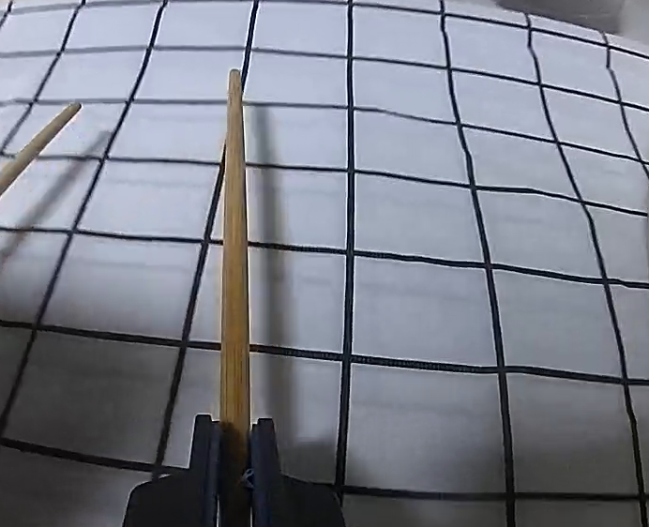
<question>Is point (213, 345) less than 37 cm from the camera?
[a] No
[b] Yes</question>
<answer>[b] Yes</answer>
<question>Is point (307, 338) less than 22 cm from the camera?
[a] No
[b] Yes</question>
<answer>[b] Yes</answer>
<question>Is point (459, 399) less than 10 cm from the camera?
[a] Yes
[b] No</question>
<answer>[b] No</answer>
